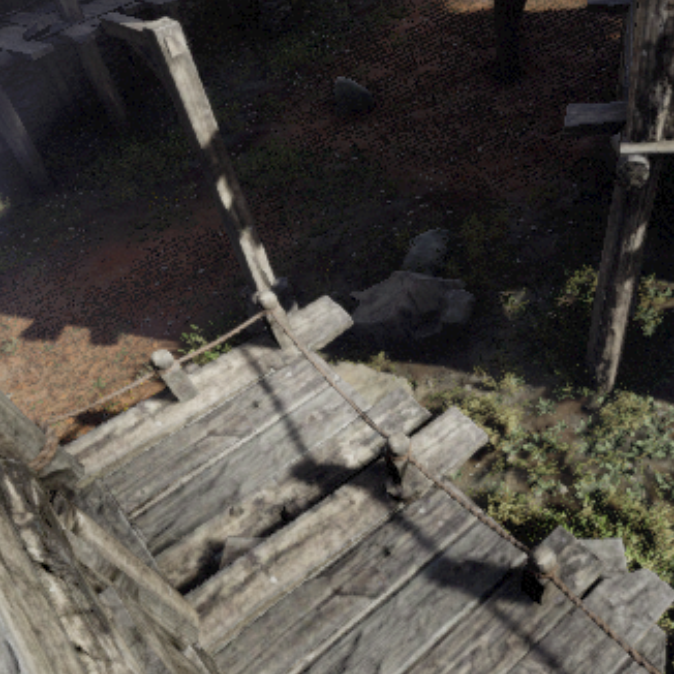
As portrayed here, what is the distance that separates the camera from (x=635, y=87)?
5656 mm

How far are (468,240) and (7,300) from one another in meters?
8.51

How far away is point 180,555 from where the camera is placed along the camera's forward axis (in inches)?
238

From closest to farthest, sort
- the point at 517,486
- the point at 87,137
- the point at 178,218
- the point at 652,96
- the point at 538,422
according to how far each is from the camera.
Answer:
the point at 652,96
the point at 517,486
the point at 538,422
the point at 178,218
the point at 87,137

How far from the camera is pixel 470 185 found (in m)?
12.3

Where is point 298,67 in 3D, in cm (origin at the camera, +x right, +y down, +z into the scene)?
(-84, -707, 1774)

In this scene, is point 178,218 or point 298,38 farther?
point 298,38

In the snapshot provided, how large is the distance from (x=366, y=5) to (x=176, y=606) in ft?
62.4

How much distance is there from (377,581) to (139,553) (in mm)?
2046

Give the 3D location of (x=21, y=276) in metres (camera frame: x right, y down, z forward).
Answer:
(-5.76, -1.16, 13.80)

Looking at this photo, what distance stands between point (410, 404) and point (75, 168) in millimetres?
12622

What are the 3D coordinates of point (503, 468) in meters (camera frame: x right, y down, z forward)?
(2.09, 1.62, 7.94)

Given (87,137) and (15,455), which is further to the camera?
(87,137)

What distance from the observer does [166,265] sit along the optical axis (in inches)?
510

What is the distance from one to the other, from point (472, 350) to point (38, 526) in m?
7.04

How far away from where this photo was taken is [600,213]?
34.1ft

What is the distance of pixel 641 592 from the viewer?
4846 millimetres

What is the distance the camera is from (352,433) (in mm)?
6596

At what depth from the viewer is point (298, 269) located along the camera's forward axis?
468 inches

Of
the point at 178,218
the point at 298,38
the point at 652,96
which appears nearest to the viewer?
the point at 652,96

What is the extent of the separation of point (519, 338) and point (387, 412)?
348cm

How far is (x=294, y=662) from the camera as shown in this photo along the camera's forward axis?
198 inches

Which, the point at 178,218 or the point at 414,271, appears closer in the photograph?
the point at 414,271
